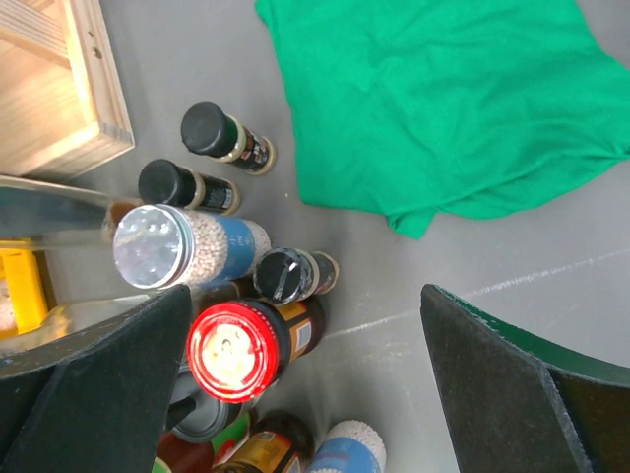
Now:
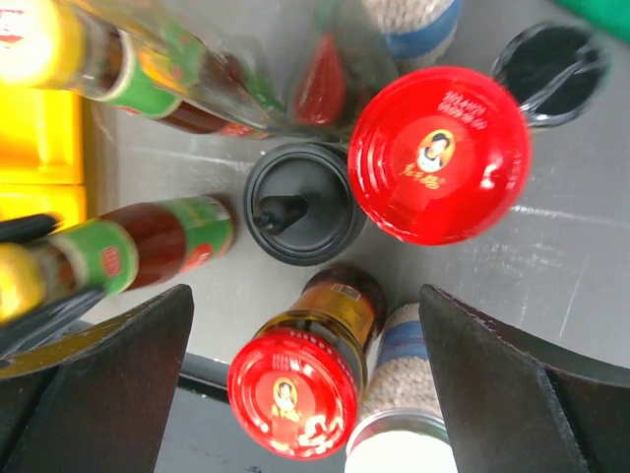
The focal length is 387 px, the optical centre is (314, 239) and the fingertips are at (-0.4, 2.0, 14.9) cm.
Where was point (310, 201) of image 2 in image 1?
[196, 397]
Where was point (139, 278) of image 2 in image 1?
out of view
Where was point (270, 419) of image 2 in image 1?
out of view
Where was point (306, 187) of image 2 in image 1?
[192, 389]
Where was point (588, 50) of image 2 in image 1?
[288, 259]
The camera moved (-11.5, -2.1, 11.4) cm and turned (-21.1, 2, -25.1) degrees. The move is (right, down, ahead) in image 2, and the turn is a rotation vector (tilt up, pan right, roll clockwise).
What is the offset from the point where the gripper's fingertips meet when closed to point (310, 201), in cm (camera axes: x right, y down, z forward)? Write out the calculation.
Match in image 1: (196, 397)
Lens distortion: small
With the camera's turn undone = (196, 397) rotated by (21.1, -2, 25.1) degrees = (164, 188)
Parallax in x = 164 − 310 = -146 px
Pixels from centre = 164 − 314 = -150 px
Depth = (focal length × move right − pixels from centre × move ahead) ÷ parallax = (387 × (-11.5) − (-150) × 11.4) ÷ (-146) = (-4450.5 − (-1710)) ÷ (-146) = -2740.5 ÷ (-146) = 18.8 cm
Right of the camera = (x − centre x) × depth ÷ focal length = (310 − 314) × 18.8 ÷ 387 = -0.2 cm
Down from the camera = (y − centre y) × depth ÷ focal length = (201 − 239) × 18.8 ÷ 387 = -1.8 cm
Offset = (right, down, depth) − fingertips = (-0.2, -1.8, 18.8) − (-0.4, 2.0, 14.9) = (0.2, -3.8, 3.9) cm
Between the fingers? no
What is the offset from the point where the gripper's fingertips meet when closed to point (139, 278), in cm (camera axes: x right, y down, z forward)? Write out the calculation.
Match in image 1: out of view, so can't triangulate
Estimated depth ≈ 21.8 cm
Right of the camera = (x − centre x) × depth ÷ focal length = (139 − 314) × 21.8 ÷ 387 = -9.9 cm
Down from the camera = (y − centre y) × depth ÷ focal length = (278 − 239) × 21.8 ÷ 387 = 2.2 cm
Offset = (right, down, depth) − fingertips = (-9.9, 2.2, 21.8) − (-0.4, 2.0, 14.9) = (-9.5, 0.2, 6.9) cm
Between the fingers? no
